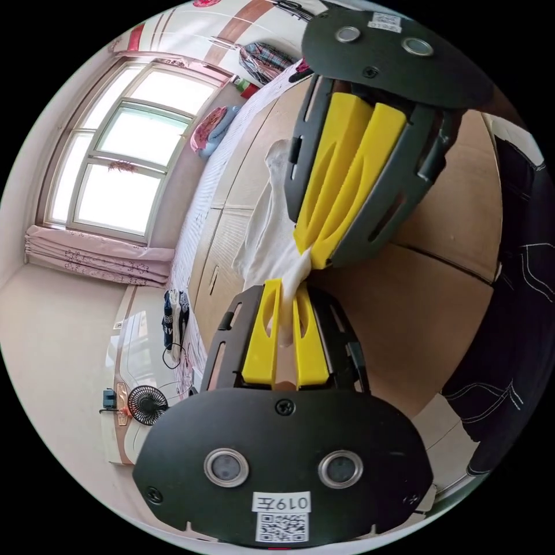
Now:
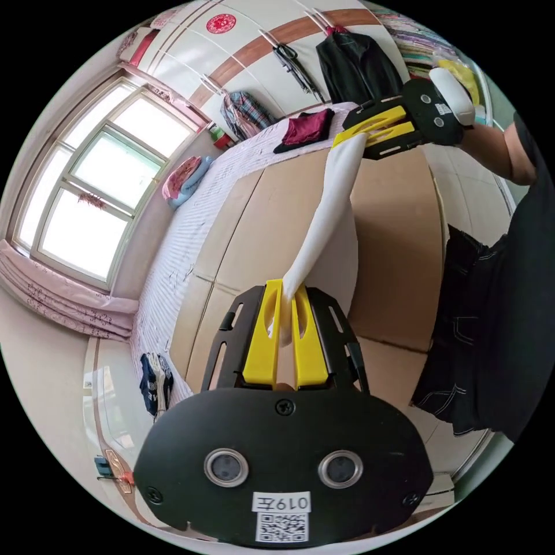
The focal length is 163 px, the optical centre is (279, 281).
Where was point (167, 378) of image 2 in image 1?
[182, 311]
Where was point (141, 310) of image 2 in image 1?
[176, 256]
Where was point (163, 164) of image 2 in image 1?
[190, 121]
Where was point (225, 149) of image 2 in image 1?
[250, 96]
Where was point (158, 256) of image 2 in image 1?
[191, 204]
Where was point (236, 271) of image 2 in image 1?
[237, 195]
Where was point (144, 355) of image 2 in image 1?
[167, 292]
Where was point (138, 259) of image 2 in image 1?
[173, 210]
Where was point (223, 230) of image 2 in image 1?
[235, 162]
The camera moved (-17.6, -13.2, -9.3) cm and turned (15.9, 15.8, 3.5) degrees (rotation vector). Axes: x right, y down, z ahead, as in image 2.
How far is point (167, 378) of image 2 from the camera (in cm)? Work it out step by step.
Same point in image 1: (182, 311)
Lens distortion: too large to triangulate
Depth by eye ≈ 82.2 cm
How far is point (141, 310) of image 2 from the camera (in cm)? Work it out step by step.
Same point in image 1: (176, 256)
Lens distortion: too large to triangulate
Depth by eye ≈ 176.1 cm
